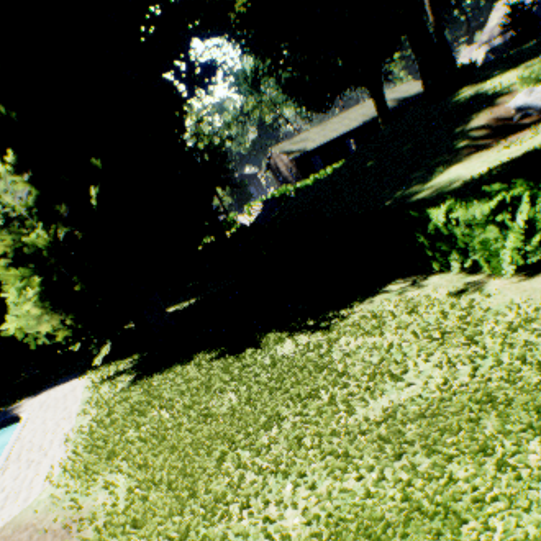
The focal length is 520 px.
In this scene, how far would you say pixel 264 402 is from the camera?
11.0 meters

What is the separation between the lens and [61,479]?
11.8 metres

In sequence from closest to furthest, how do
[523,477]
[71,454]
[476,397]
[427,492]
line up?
[523,477]
[427,492]
[476,397]
[71,454]

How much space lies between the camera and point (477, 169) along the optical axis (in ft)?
74.7

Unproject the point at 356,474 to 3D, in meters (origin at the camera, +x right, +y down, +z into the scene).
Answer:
(1.24, 2.94, 7.12)

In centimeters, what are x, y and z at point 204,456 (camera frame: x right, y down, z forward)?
(-129, 365, 969)

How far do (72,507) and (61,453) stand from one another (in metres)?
4.22

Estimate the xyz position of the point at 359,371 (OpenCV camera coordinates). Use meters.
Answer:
(1.80, 2.09, 10.42)

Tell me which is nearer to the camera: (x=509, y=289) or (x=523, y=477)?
(x=523, y=477)

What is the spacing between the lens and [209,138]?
81.4 metres

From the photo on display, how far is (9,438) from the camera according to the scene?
71.6ft

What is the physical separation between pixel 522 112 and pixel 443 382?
23.7m

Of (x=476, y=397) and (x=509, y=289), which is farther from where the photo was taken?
(x=509, y=289)

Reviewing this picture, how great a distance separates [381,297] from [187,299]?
17368 millimetres

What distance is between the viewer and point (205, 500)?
8123mm

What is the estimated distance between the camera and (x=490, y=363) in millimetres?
8555

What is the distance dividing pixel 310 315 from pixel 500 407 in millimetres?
8763

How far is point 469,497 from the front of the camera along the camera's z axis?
5693 millimetres

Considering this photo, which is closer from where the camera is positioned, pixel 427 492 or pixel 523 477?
pixel 523 477

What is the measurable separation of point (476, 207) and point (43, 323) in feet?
50.6

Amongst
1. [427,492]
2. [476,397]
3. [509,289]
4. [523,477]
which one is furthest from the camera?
[509,289]

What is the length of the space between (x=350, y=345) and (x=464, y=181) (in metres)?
13.0

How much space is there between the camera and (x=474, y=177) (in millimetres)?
22040
